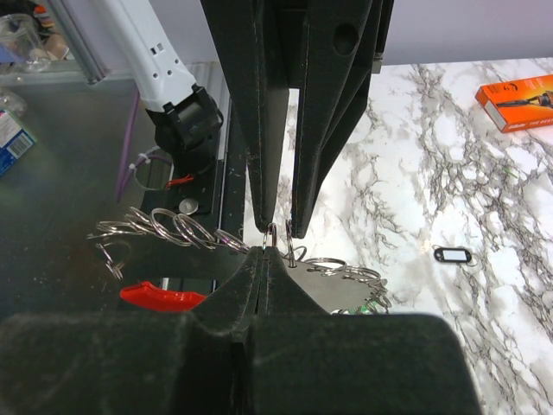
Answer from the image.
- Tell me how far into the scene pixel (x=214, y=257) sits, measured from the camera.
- 0.482 metres
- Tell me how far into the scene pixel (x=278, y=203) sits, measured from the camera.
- 0.526 metres
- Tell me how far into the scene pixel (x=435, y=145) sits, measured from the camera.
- 0.574 metres
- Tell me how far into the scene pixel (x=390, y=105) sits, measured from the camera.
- 0.634 metres
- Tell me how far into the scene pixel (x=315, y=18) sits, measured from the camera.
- 0.106 metres
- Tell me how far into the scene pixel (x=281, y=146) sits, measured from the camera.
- 0.160 metres
